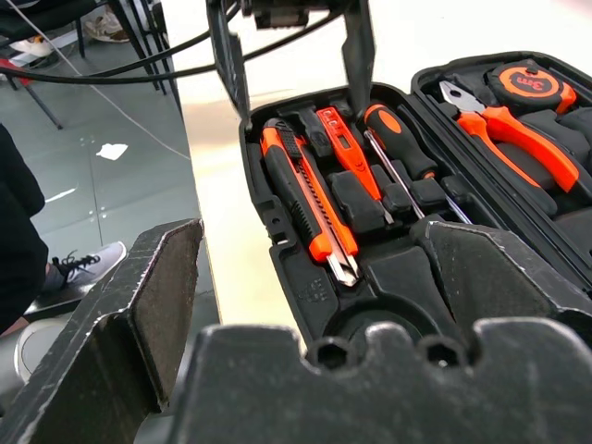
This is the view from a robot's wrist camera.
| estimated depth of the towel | Not in frame |
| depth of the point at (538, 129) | 27 centimetres |
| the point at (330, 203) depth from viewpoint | 24 centimetres |
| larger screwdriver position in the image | (400, 154) |
